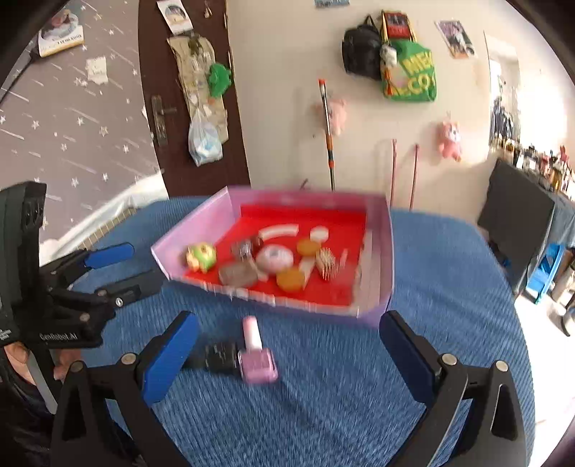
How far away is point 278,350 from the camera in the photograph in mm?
220

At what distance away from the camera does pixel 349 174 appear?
1.381m

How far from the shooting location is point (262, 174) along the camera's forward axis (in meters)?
1.619

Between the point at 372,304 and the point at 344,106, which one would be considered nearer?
the point at 372,304

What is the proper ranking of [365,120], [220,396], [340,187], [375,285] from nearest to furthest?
1. [220,396]
2. [375,285]
3. [365,120]
4. [340,187]

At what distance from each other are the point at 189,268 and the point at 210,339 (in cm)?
14.9

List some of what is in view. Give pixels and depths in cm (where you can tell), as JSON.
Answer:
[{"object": "door", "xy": [169, 66]}, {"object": "mop", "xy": [329, 133], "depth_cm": 115.2}, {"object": "green-and-yellow toy", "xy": [201, 256], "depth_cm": 32.0}, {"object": "pink round case", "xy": [275, 257], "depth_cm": 31.1}, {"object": "red floor", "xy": [343, 290], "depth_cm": 27.7}, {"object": "pink nail polish bottle", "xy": [256, 354], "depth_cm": 20.1}]

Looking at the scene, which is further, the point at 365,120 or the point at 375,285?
the point at 365,120

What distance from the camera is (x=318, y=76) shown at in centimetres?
103.9

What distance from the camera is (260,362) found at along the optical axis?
0.193 metres

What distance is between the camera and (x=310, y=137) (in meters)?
1.320

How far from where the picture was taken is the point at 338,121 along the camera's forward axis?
111.3 centimetres

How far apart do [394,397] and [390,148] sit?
1.384 meters

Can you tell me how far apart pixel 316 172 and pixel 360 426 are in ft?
4.908

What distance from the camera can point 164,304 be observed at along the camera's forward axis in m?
0.286

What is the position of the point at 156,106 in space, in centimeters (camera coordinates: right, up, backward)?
(-61.1, 66.5, -72.9)

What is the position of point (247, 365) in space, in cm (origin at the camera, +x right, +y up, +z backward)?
(-4.0, -11.3, -19.1)

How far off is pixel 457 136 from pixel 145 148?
161.4cm
